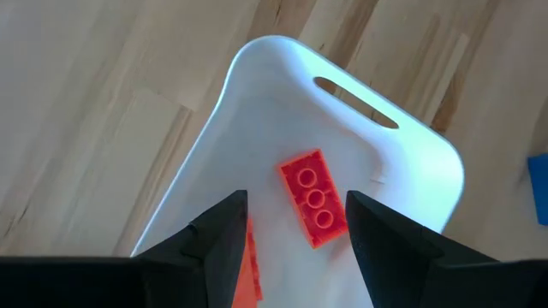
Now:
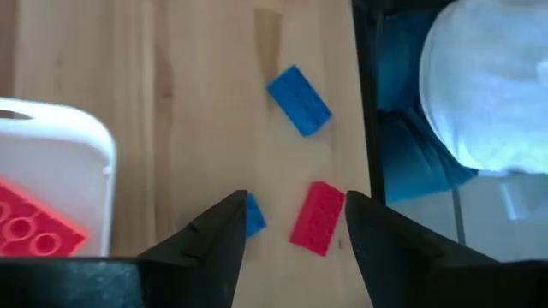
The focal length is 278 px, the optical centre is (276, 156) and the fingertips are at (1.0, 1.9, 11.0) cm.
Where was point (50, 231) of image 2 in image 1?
[329, 210]
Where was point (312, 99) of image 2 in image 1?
out of view
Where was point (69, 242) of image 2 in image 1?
[337, 225]
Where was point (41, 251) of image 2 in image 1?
[318, 222]
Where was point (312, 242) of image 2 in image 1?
out of view
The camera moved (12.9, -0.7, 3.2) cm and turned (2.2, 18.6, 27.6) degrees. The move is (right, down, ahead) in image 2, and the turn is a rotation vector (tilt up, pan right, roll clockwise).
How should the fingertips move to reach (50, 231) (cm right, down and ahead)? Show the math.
In image 1: (329, 210)
Lens distortion: small
With the camera's turn undone = (329, 210) rotated by (-2.2, -18.6, -27.6) degrees = (263, 210)
Disparity in x = 263 - 50 = 213 px
Pixels from centre = 263 - 276 = -13 px
Depth = (focal length * move right - pixels from centre * move ahead) / disparity = (278 * 12.9 - (-13) * 3.2) / 213 = (3586.2 - (-41.6)) / 213 = 3627.8 / 213 = 17.0 cm
Right of the camera ~ -14.0 cm
Down from the camera ~ 4.6 cm
Offset = (right, down, depth) - fingertips = (-14.0, 4.6, 17.0) - (1.0, 1.9, 11.0) = (-15.0, 2.7, 6.0) cm
Would closing now pinch that exact spot? no
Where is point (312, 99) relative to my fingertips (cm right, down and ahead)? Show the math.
In image 1: out of view, so can't triangulate
Depth by eye ~ 26.3 cm
Right of the camera = (x - centre x) * depth / focal length = (312 - 276) * 26.3 / 278 = 3.4 cm
Down from the camera = (y - centre y) * depth / focal length = (99 - 156) * 26.3 / 278 = -5.4 cm
Offset = (right, down, depth) - fingertips = (3.4, -5.4, 26.3) - (1.0, 1.9, 11.0) = (2.4, -7.3, 15.3) cm
Would closing now pinch that exact spot? no
